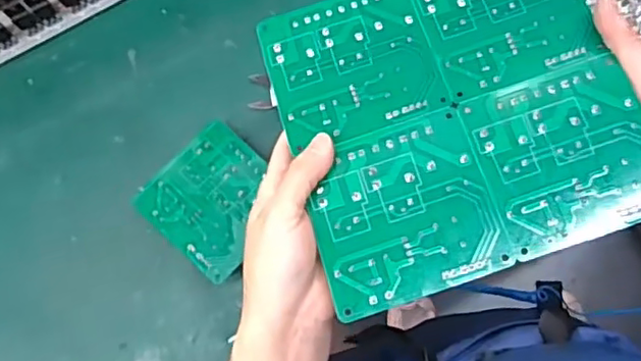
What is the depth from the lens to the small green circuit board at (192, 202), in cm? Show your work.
Edge pixels: (261, 157), (173, 246)
Physical span across the view ≈ 9.7 cm
Span in pixels = √((261 − 173)² + (246 − 157)²) = 125 px
Focal length ≈ 620 px
Distance = focal length × physical span / span in pixels = 620 × 9.7 / 125 = 48.1 cm
